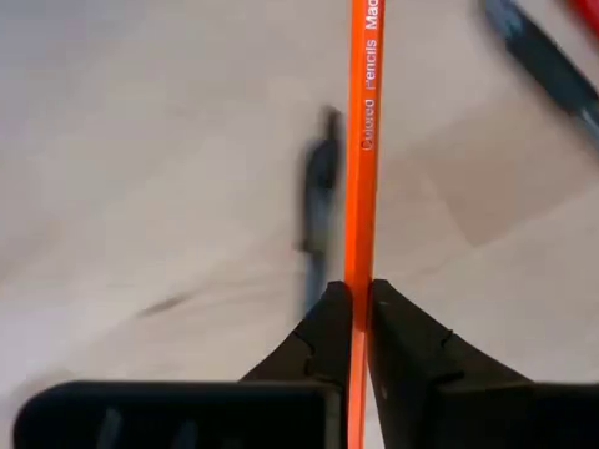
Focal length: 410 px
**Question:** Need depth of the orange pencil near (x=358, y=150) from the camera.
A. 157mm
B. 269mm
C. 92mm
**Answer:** C.

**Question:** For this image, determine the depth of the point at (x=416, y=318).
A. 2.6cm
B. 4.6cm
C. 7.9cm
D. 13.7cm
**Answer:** C.

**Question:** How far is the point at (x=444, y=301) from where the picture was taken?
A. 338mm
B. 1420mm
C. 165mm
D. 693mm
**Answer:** C.

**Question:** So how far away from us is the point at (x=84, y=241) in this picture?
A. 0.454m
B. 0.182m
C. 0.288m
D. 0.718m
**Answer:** B.

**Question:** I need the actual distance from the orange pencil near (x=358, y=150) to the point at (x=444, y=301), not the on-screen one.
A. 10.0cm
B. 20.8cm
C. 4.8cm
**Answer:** A.

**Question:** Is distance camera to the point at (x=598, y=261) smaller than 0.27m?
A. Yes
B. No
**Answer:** A.

